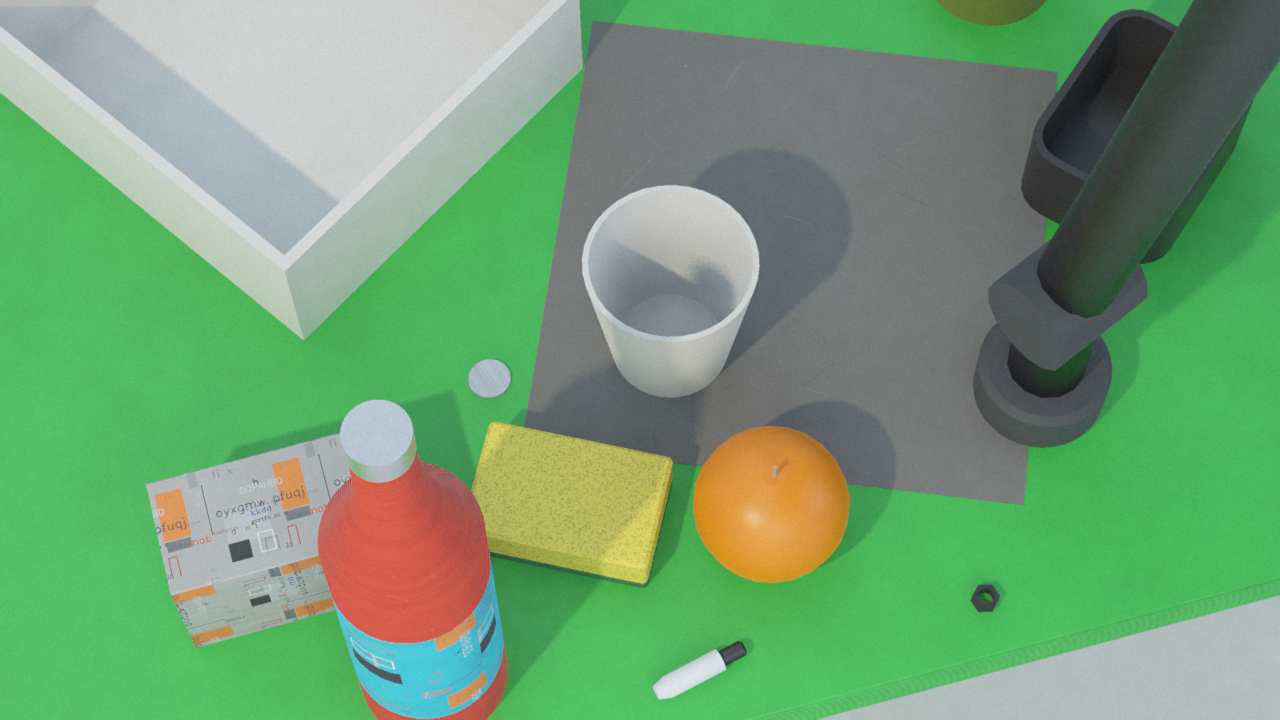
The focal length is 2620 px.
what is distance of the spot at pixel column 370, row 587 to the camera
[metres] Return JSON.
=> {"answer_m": 1.2}
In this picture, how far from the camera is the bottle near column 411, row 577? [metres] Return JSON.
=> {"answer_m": 1.1}
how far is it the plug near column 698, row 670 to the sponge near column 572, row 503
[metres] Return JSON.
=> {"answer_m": 0.1}
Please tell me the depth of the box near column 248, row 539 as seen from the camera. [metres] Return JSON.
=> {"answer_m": 1.3}
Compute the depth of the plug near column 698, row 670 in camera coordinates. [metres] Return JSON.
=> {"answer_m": 1.3}
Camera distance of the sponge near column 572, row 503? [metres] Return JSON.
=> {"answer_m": 1.4}
